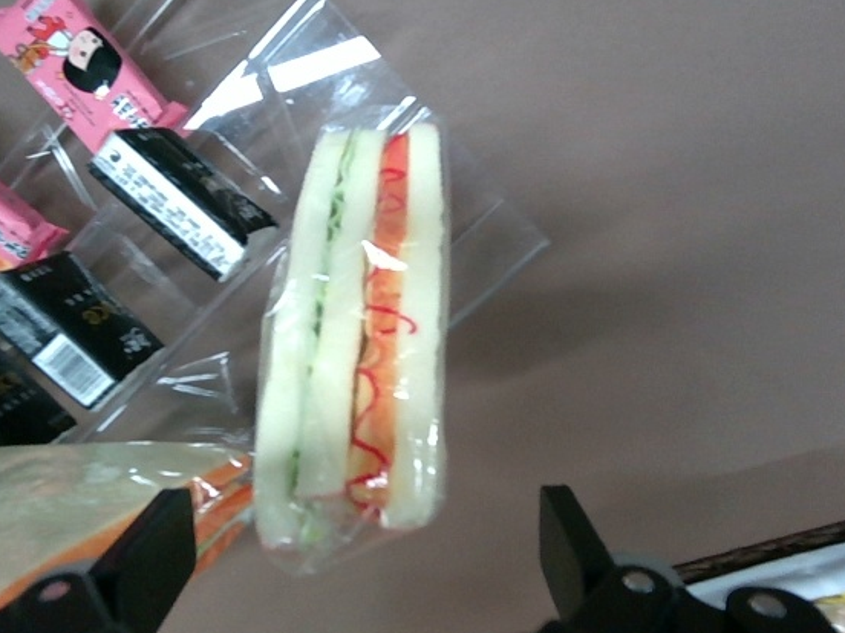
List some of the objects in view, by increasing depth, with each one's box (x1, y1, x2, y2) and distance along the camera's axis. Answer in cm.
1. wrapped white bread sandwich: [254, 122, 449, 570]; 16.4 cm
2. black small box: [89, 128, 276, 281]; 24.8 cm

